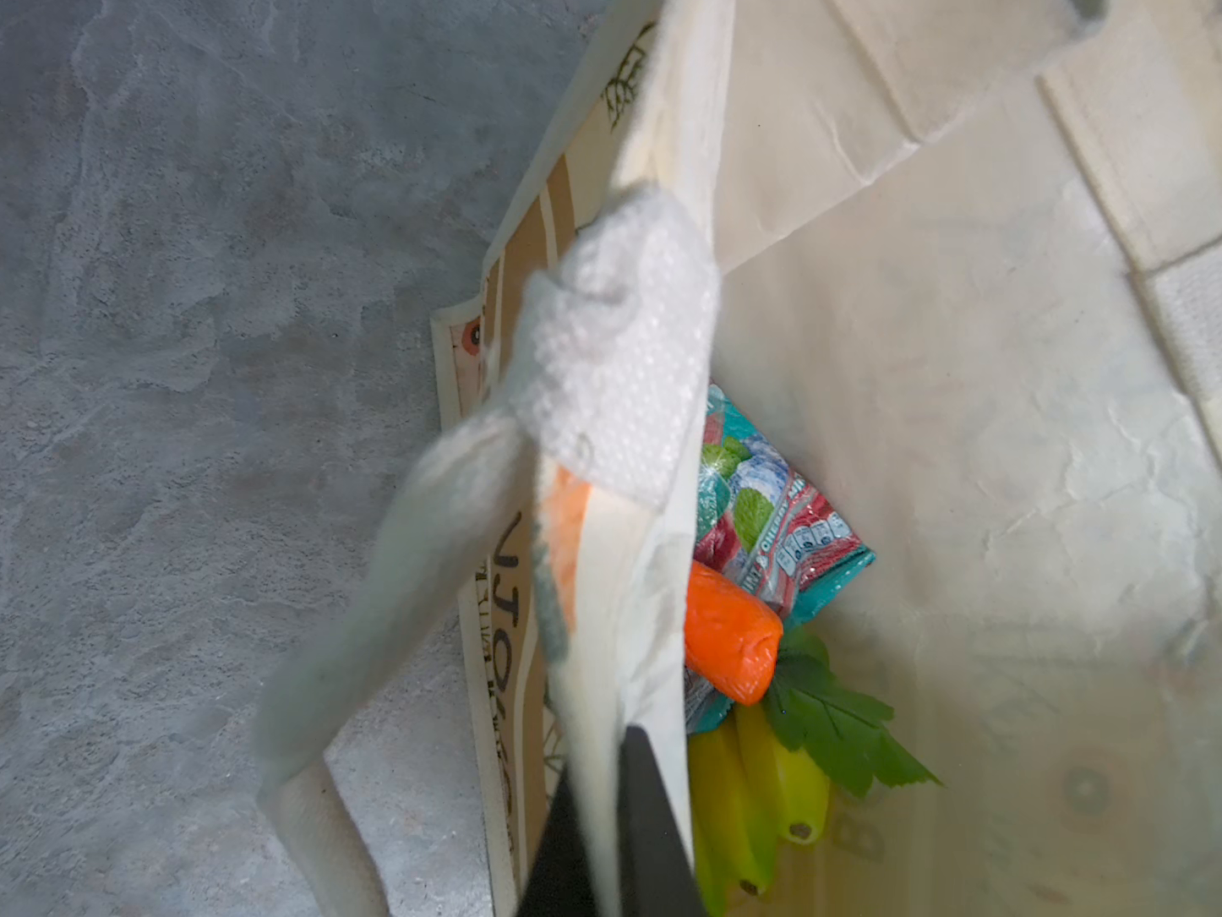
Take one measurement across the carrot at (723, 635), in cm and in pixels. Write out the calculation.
Actual span ~ 3.7 cm
Opposite edges: (698, 673), (751, 595)
Span in pixels = sqrt((751 - 698)**2 + (673 - 595)**2) = 94 px
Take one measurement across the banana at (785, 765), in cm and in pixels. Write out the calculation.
Actual span ~ 2.7 cm
Opposite edges: (752, 790), (805, 752)
Span in pixels = sqrt((805 - 752)**2 + (790 - 752)**2) = 65 px
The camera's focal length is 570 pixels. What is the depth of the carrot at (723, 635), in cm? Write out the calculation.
Distance = focal length * actual span / span in pixels = 570 * 3.7 / 94 = 22.4 cm
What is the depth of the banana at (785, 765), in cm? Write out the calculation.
Distance = focal length * actual span / span in pixels = 570 * 2.7 / 65 = 23.7 cm
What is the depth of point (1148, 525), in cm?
20.9
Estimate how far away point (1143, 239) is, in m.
0.160
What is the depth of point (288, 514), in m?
0.296
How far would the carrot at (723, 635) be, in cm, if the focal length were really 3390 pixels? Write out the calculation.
Distance = focal length * actual span / span in pixels = 3390 * 3.7 / 94 = 133.4 cm
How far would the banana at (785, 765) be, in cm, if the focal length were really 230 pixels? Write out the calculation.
Distance = focal length * actual span / span in pixels = 230 * 2.7 / 65 = 9.6 cm
